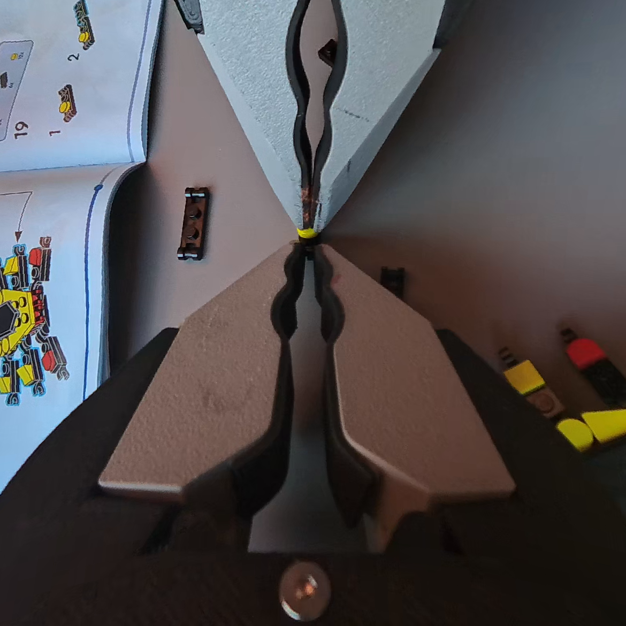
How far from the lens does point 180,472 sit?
68mm

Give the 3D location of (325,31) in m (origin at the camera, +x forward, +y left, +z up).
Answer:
(0.170, -0.005, 0.117)

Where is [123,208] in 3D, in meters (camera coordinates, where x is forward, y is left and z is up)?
(0.170, 0.076, 0.043)

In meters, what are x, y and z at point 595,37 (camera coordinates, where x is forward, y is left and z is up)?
(0.152, -0.103, 0.102)

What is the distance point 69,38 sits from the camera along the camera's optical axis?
0.187 m

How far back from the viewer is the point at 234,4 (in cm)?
9.5

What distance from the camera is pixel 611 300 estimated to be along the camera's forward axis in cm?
13.7

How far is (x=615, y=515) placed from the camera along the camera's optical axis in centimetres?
6.3

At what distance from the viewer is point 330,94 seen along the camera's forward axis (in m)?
0.111

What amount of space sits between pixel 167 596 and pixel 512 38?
19.6 cm

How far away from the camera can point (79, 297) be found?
0.481ft

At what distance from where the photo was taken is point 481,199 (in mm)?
149

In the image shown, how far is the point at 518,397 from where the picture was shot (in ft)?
0.264
